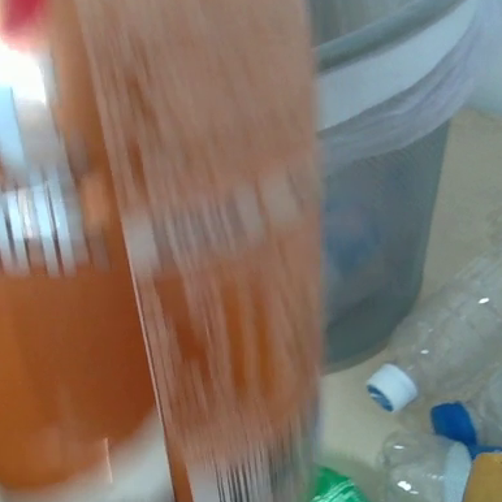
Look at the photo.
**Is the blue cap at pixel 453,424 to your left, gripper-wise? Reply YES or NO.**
NO.

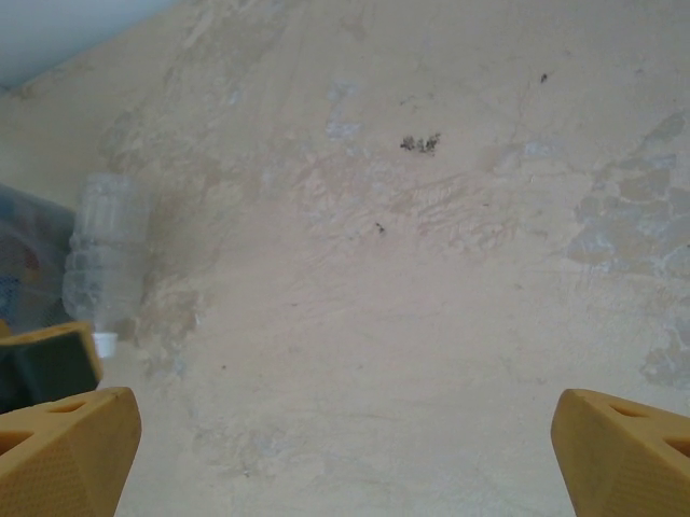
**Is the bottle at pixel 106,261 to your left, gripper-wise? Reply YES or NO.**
YES.

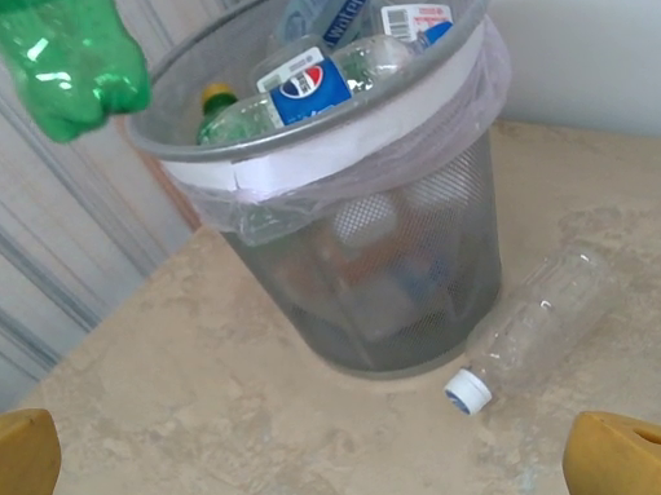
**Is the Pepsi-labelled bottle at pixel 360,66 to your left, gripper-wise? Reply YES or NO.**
NO.

